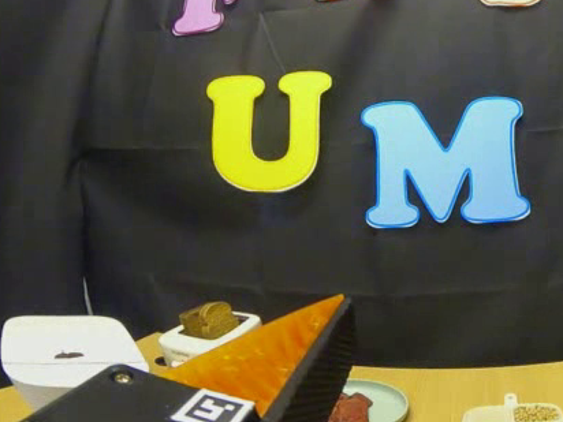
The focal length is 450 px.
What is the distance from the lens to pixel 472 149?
2.713ft

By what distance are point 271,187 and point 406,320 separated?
0.44m

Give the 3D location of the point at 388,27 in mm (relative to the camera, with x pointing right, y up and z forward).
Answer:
(230, 477, 909)

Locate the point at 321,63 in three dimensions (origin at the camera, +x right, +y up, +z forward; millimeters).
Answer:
(83, 385, 971)

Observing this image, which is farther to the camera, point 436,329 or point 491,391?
point 436,329

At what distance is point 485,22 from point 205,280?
986 millimetres

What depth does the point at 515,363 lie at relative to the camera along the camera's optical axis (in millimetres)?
795

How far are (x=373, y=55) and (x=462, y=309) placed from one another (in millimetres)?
668

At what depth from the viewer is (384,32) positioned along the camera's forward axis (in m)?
0.91

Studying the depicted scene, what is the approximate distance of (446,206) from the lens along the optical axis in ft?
2.79

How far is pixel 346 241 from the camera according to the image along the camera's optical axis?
950 millimetres

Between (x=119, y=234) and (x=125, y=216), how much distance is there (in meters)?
0.07

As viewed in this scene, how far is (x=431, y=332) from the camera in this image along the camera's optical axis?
87.6 centimetres

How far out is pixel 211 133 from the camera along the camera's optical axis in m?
1.08

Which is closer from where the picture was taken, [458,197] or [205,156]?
[458,197]

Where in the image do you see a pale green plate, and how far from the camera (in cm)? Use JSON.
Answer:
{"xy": [381, 410], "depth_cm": 68.3}

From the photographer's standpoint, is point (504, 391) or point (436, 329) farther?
point (436, 329)

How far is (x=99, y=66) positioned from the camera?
1.27 meters
